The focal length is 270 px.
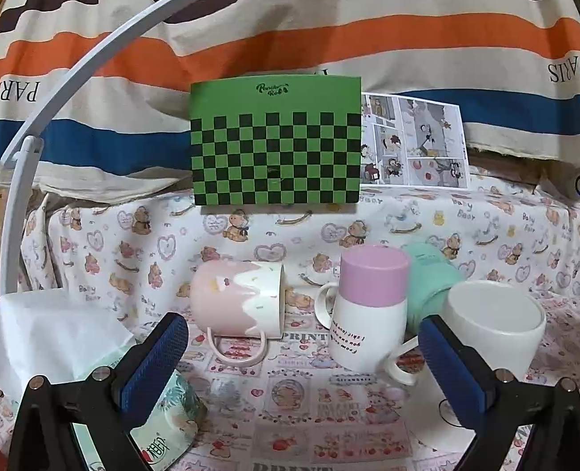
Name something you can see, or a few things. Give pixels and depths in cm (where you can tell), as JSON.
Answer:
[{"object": "comic sheet", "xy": [414, 139], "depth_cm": 38.2}, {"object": "plain white cup", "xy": [494, 327], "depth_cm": 11.1}, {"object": "tissue pack", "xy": [80, 365]}, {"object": "green checkered box", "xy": [274, 139], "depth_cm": 25.7}, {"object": "mint green cup", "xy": [429, 291], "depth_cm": 23.9}]

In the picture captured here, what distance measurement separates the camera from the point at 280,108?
0.25 meters

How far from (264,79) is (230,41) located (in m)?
0.12

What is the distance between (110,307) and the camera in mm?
353

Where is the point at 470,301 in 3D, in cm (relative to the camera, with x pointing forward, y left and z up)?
(14.0, -11.3, -4.2)

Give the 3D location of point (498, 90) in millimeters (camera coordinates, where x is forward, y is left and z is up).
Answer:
(306, -342, 241)

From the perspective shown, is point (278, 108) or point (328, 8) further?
point (328, 8)

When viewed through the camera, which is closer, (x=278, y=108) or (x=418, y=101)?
(x=278, y=108)

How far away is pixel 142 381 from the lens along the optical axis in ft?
0.23

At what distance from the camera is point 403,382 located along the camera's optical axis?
19.9 centimetres

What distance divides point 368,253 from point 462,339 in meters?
0.13

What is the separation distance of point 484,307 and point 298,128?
0.727 feet

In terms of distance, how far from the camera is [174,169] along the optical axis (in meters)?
0.35

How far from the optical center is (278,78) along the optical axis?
236 millimetres

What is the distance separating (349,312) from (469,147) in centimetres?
38.1

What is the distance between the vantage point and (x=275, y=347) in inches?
10.81

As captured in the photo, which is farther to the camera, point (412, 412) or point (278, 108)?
point (278, 108)

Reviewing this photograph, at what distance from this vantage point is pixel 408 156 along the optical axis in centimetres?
38.1
